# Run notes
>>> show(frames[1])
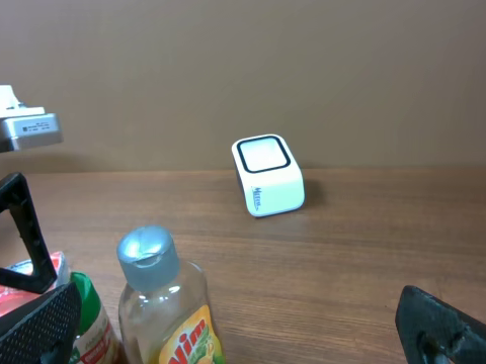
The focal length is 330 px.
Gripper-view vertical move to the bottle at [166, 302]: down
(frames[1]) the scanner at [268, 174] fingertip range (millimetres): 398
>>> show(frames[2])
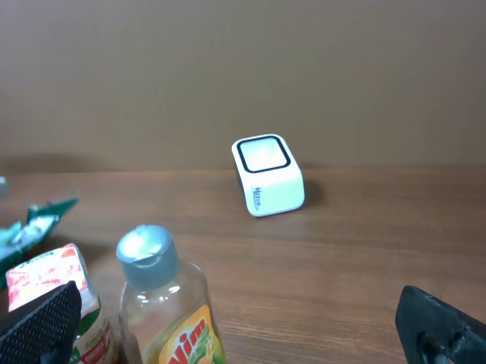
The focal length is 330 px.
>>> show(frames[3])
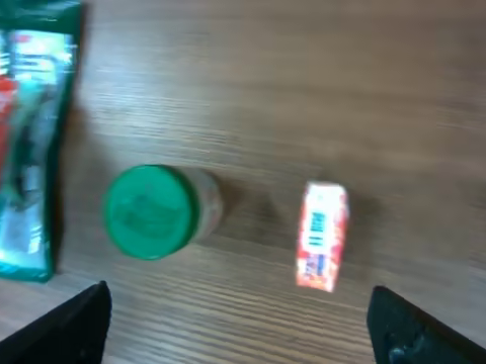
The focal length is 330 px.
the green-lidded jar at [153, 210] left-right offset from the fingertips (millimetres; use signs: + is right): -58
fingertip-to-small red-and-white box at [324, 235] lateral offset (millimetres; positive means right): 58
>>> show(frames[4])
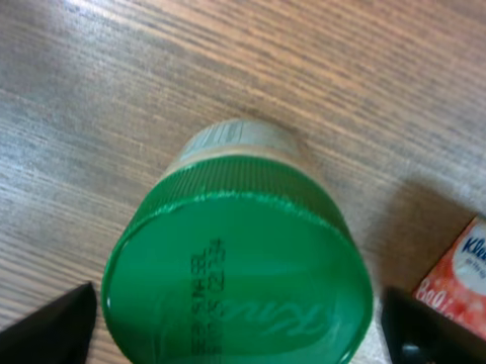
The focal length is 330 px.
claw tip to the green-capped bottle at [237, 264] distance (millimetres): 25
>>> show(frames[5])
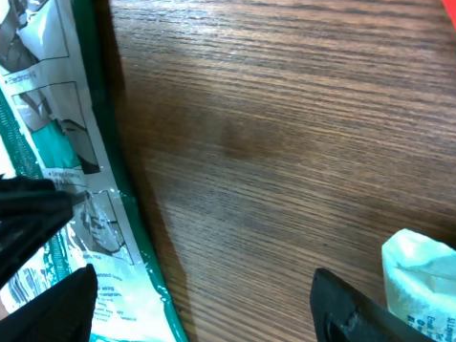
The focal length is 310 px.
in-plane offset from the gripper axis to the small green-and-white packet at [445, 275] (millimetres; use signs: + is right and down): [69, -7]
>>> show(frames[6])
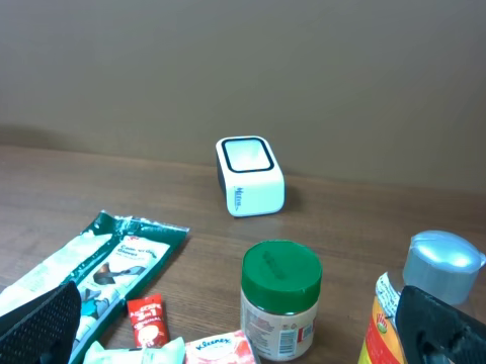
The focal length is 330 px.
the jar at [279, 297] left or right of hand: right
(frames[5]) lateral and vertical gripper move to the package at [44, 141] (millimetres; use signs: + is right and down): [-76, -22]
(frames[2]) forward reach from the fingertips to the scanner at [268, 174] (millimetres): 377
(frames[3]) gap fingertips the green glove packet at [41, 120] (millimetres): 312
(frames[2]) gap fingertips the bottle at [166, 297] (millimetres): 102
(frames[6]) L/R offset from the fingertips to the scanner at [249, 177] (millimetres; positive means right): 13
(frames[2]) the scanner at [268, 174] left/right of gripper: right
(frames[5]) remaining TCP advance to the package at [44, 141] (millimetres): 66
